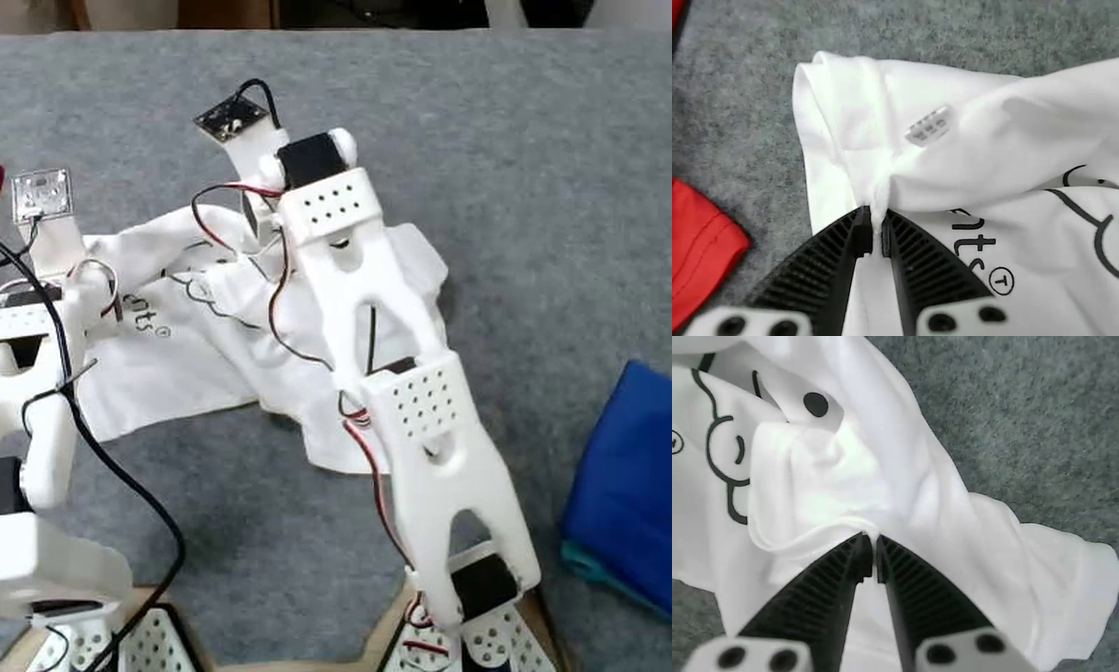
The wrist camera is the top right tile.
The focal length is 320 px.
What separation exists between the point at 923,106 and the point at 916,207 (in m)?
0.042

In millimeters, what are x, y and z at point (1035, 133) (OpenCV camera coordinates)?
(61, -13, 130)

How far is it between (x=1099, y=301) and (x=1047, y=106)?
8.9 centimetres

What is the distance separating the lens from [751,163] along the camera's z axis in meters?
0.145

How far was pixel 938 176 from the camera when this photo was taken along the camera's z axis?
0.429ft

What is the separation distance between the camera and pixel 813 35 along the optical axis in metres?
0.145

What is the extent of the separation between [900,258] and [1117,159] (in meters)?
0.104

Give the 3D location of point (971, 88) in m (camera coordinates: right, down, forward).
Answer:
(0.035, -0.031, 0.132)

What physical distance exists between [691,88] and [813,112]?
6.2cm

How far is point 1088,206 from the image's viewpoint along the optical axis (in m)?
0.138

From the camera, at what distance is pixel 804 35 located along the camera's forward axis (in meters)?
0.146

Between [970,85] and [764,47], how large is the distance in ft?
0.309

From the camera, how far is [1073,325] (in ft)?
0.455

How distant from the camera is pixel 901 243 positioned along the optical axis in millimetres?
108

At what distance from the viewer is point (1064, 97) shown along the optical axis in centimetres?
12.4

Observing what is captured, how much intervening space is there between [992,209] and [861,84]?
7.8 cm

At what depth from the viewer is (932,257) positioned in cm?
9.9

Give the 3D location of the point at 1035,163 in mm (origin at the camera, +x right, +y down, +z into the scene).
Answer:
(62, -1, 133)
